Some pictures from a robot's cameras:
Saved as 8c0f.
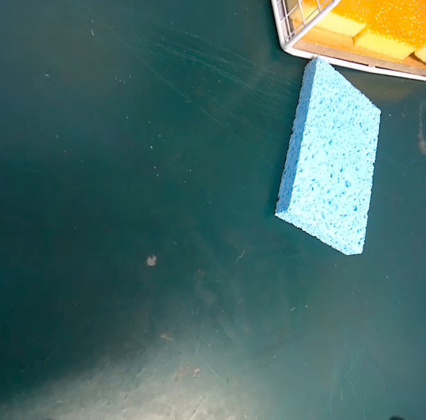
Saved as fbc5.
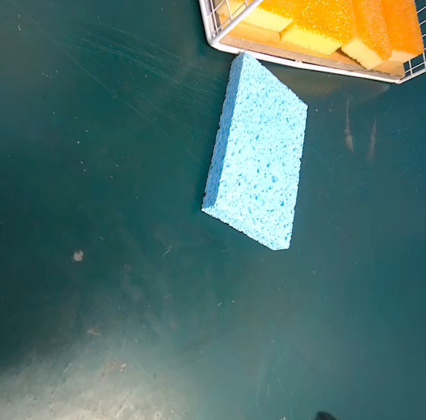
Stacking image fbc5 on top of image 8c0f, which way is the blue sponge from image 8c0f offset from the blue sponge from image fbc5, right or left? Right.
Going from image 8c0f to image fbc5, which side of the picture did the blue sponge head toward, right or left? Left.
